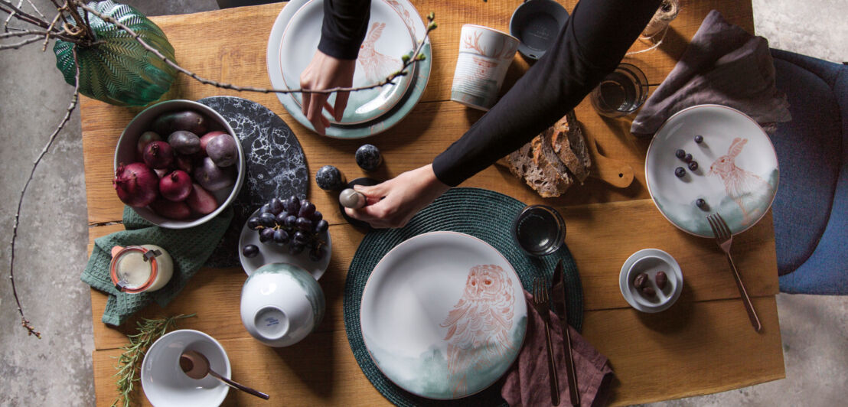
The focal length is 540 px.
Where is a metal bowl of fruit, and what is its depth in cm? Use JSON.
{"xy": [178, 164], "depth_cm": 83.5}
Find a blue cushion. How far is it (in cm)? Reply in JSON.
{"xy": [803, 164], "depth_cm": 108.0}
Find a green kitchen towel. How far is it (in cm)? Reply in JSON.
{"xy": [164, 238], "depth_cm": 88.2}
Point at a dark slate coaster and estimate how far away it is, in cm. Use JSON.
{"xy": [260, 165], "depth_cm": 90.3}
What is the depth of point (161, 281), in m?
0.867
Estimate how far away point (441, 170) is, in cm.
74.0
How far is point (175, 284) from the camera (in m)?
0.885
